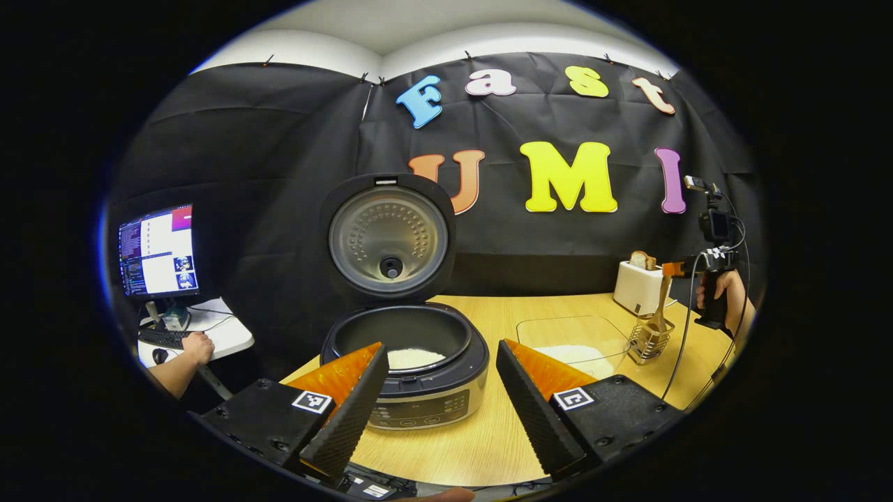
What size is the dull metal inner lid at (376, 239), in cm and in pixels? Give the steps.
Actual size ≈ 19.3 cm
Edges: (328, 239), (447, 239)
Size in pixels = 447 - 328 = 119 px
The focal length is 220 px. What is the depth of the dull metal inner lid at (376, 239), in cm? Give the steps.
Distance from the camera = focal length · actual size / size in pixels = 220 · 19.3 / 119 = 35.7 cm
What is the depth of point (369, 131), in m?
0.905
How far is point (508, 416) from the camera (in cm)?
23.0
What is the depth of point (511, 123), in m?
0.661
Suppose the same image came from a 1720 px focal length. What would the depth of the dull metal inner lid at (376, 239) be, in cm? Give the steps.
Distance from the camera = focal length · actual size / size in pixels = 1720 · 19.3 / 119 = 279.0 cm
